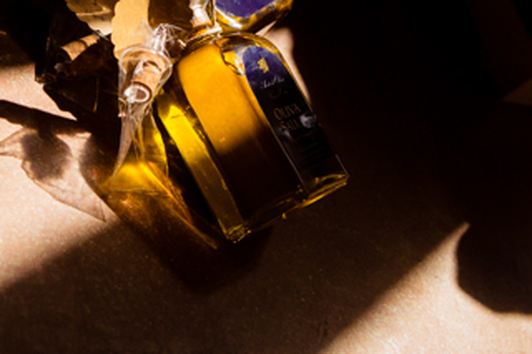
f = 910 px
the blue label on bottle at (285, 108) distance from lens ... 53.8 centimetres
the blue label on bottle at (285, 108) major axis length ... 8.4 centimetres
